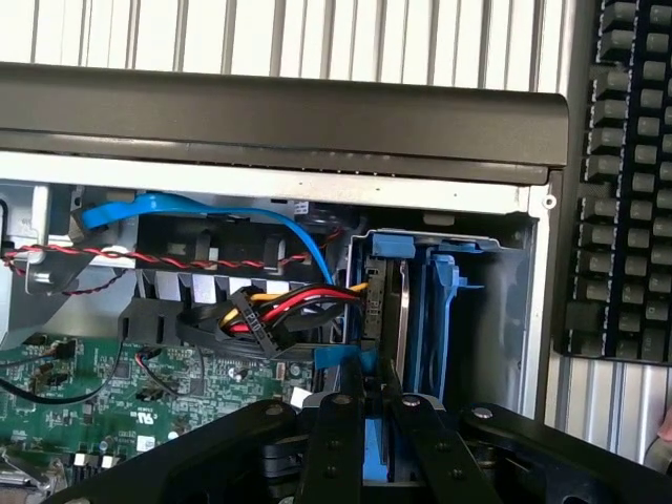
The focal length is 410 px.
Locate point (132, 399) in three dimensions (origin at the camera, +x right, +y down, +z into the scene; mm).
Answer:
(-154, 109, 311)

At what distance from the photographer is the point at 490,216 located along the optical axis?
0.156 meters

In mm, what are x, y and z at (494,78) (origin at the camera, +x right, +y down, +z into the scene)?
(127, -143, 328)

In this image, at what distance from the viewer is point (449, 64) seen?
330 mm

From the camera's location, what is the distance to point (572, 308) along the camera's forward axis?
29.5 cm

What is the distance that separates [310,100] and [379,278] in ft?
0.243

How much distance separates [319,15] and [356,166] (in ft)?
0.810

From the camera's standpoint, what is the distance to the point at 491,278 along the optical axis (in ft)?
0.630

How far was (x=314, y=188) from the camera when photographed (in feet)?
0.495

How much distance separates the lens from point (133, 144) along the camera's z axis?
6.07 inches

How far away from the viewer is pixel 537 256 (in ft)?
0.495

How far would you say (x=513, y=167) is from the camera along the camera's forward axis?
148 mm

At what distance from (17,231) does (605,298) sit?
36.9 centimetres

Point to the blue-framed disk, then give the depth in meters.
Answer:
(386, 315), 0.171 meters

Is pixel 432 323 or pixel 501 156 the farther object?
pixel 432 323

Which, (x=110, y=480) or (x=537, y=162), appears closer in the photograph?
(x=110, y=480)

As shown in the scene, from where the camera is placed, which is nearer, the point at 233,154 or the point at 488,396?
the point at 233,154

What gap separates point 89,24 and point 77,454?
1.110ft
